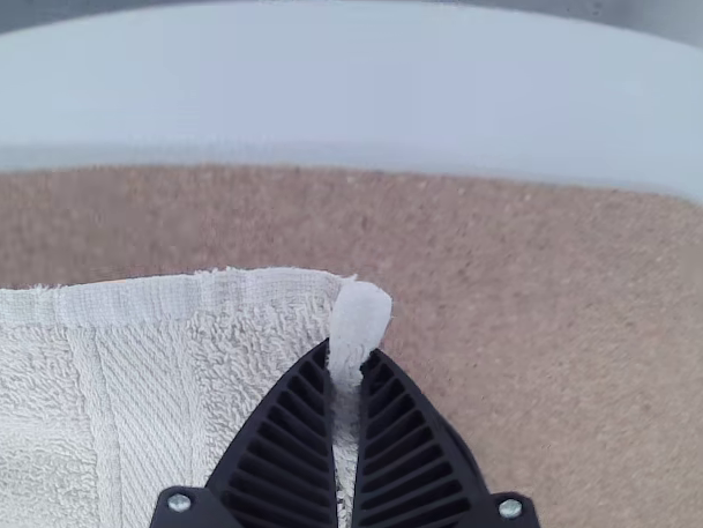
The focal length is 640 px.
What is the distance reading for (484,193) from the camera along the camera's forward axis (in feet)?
0.517

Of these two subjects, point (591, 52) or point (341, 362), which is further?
point (591, 52)

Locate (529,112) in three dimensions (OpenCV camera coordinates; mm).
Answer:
(51, -44, 172)

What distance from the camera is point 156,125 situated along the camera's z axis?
0.577ft

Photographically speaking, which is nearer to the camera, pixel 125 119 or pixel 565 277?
pixel 565 277

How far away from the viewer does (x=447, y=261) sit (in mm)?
153

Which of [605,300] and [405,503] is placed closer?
[405,503]

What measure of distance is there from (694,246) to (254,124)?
5.11 inches

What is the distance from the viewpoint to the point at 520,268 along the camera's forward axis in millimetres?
153

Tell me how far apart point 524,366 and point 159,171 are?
0.344 ft

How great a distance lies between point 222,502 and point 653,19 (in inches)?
7.96

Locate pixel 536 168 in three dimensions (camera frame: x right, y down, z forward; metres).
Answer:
(0.050, -0.026, 0.166)

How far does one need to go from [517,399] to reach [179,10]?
158mm

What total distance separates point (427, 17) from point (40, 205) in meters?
0.129

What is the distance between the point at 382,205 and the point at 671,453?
0.335 ft

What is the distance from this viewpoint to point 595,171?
167mm

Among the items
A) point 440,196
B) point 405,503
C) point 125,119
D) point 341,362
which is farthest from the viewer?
point 125,119

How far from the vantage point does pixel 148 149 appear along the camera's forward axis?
0.567ft

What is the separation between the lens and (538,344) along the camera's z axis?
0.490ft

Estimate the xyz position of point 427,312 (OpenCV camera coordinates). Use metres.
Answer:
(0.018, 0.012, 0.151)

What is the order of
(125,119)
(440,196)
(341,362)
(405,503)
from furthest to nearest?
(125,119) → (440,196) → (341,362) → (405,503)

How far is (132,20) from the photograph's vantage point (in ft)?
0.622

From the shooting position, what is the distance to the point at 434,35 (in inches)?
7.17
